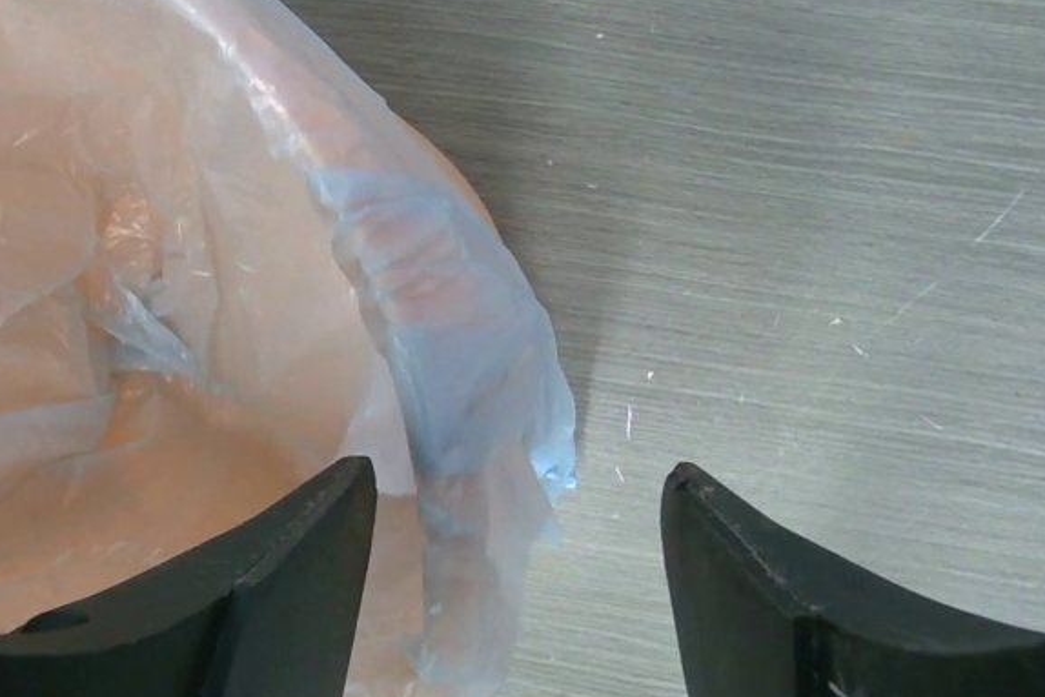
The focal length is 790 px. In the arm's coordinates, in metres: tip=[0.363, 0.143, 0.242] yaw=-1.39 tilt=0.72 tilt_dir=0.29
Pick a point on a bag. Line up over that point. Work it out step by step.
Bag: pixel (148, 286)
Where the gripper would land: (566, 343)
Offset right in the image ≈ -0.164 m
Offset up in the image ≈ 0.030 m
Image right, in the arm's axes = (cos(yaw), sin(yaw)) = (cos(-1.39), sin(-1.39)) = (0.180, -0.984)
Image up, in the arm's axes = (-sin(yaw), cos(yaw)) = (0.984, 0.180)
Move = offset right * image right + offset up * image up = -0.164 * (0.180, -0.984) + 0.030 * (0.984, 0.180) = (0.000, 0.167) m
New position = tip + move = (0.363, 0.143) + (0.000, 0.167) = (0.363, 0.310) m
Distance to move = sqrt(0.000^2 + 0.167^2) = 0.167 m
Lined up before moving (within 0.02 m)? 0.167 >= 0.02, so no
